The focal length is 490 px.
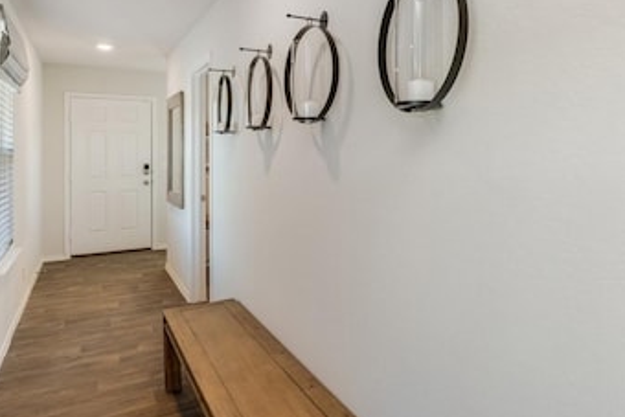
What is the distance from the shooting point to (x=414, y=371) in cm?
146

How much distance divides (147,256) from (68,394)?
361cm

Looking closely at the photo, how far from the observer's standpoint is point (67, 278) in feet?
18.6

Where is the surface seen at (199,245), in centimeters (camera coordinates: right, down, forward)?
(-87, 27, 430)

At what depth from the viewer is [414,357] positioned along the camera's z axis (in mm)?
1452

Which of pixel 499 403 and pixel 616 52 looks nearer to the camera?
pixel 616 52

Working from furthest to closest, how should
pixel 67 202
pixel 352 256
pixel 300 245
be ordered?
pixel 67 202 → pixel 300 245 → pixel 352 256

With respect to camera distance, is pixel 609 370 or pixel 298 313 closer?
pixel 609 370

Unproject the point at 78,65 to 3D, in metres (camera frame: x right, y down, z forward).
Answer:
(-2.79, -1.80, 6.47)

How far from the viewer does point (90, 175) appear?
6670mm

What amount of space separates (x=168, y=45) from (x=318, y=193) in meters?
3.78

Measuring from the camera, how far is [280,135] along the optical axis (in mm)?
2408

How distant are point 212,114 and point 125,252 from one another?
11.9ft

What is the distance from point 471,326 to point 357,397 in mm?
716

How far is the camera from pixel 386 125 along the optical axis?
150cm

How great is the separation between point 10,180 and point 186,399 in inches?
93.6

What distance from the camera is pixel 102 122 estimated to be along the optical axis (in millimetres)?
6658

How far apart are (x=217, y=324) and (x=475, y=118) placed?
202cm

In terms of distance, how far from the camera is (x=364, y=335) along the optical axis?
5.62ft

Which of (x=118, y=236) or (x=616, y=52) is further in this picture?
(x=118, y=236)

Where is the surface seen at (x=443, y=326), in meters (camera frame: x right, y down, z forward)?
(0.36, 0.31, 1.31)

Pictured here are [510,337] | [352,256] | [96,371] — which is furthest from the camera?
[96,371]

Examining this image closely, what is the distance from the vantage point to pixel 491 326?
1.13 meters
